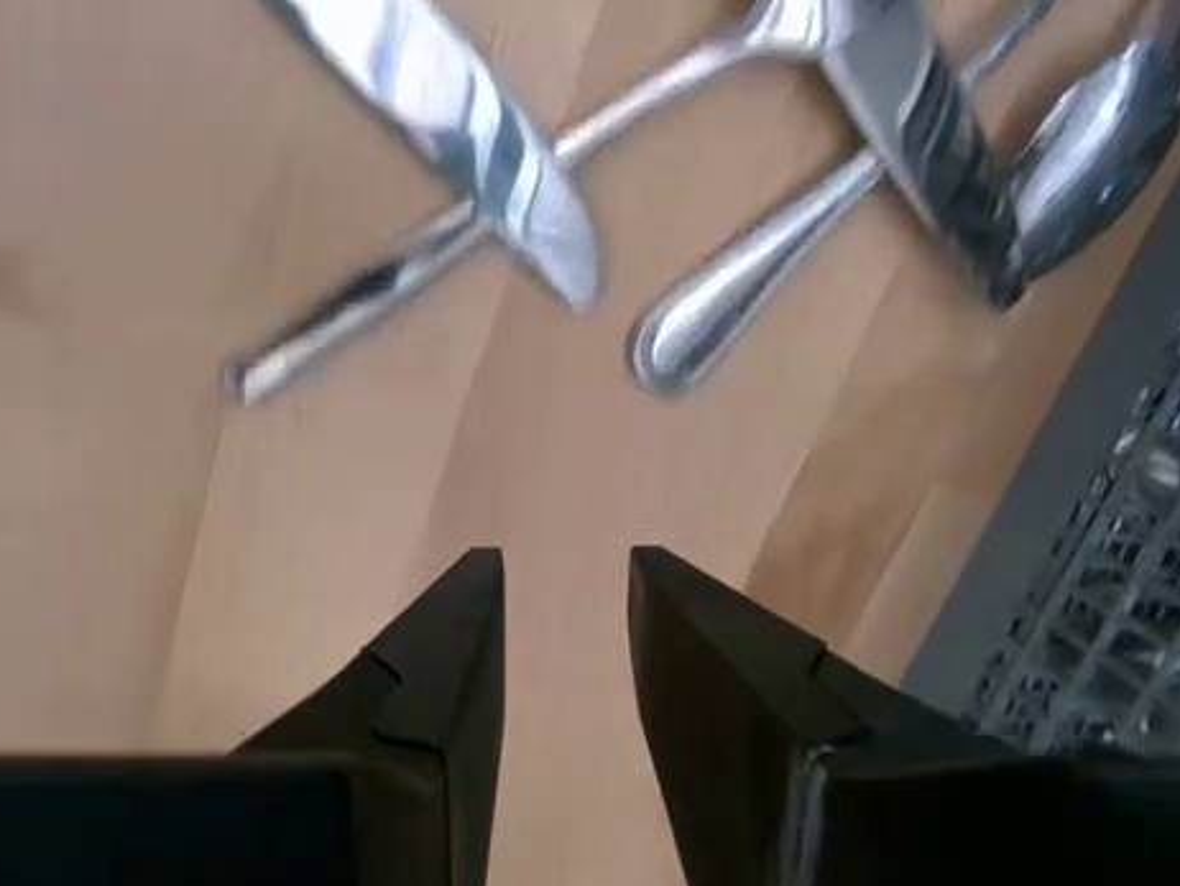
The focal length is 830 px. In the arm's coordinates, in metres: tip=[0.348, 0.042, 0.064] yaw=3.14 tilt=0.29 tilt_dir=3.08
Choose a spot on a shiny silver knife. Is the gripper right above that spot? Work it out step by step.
Shiny silver knife: pixel (392, 42)
Where the gripper would land: (443, 420)
Gap right in the picture: about -0.009 m
Gap up in the picture: about 0.070 m
Picture right, in the arm's axes = (cos(yaw), sin(yaw)) = (cos(3.14), sin(3.14)) = (-1.000, 0.002)
Picture up, in the arm's axes = (-sin(yaw), cos(yaw)) = (-0.002, -1.000)
Move = gap right * picture right + gap up * picture up = -0.009 * (-1.000, 0.002) + 0.070 * (-0.002, -1.000) = (0.009, -0.070) m
Target = tip + move = (0.348, 0.042) + (0.009, -0.070) = (0.357, -0.028) m
Distance to move = sqrt(0.009^2 + (-0.070)^2) = 0.071 m
Lined up (within 0.02 m)? 0.071 >= 0.02, so no
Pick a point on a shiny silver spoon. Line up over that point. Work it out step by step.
Shiny silver spoon: pixel (1094, 154)
Where the gripper would land: (443, 420)
Gap right in the picture: about 0.152 m
Gap up in the picture: about 0.052 m
Picture right, in the arm's axes = (cos(yaw), sin(yaw)) = (cos(3.14), sin(3.14)) = (-1.000, 0.002)
Picture up, in the arm's axes = (-sin(yaw), cos(yaw)) = (-0.002, -1.000)
Move = gap right * picture right + gap up * picture up = 0.152 * (-1.000, 0.002) + 0.052 * (-0.002, -1.000) = (-0.152, -0.052) m
Target = tip + move = (0.348, 0.042) + (-0.152, -0.052) = (0.196, -0.010) m
Distance to move = sqrt((-0.152)^2 + (-0.052)^2) = 0.161 m
Already lined up (within 0.02 m)? 0.161 >= 0.02, so no
